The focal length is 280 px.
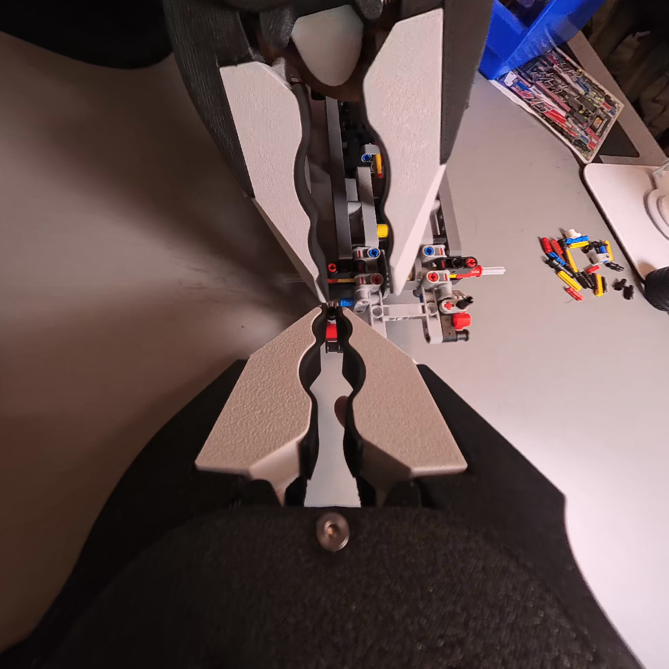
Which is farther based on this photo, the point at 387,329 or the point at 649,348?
the point at 649,348

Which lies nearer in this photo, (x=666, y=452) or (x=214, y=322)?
(x=214, y=322)

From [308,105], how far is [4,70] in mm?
231

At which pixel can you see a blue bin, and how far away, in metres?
(536, 32), 0.290 metres

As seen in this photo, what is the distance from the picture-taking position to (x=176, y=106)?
0.206 metres

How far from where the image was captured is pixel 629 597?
17.6 centimetres

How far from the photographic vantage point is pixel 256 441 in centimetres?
6.9

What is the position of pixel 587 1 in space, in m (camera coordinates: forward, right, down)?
(0.331, 0.299, -0.393)

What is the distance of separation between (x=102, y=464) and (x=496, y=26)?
1.615 feet

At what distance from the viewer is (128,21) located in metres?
0.196

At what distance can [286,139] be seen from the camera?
0.104 m

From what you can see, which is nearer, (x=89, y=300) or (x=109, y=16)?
(x=89, y=300)

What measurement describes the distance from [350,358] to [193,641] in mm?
77

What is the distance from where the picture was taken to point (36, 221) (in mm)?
157

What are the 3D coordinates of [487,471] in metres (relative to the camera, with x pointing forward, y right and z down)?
(0.063, 0.034, 0.031)

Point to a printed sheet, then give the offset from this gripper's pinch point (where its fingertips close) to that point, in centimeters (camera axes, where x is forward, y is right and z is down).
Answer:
(561,105), offset (20.6, 29.0, -27.9)

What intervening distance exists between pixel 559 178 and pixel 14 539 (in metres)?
0.493

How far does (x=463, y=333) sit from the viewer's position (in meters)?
0.157

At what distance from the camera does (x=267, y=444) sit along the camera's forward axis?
0.068 meters
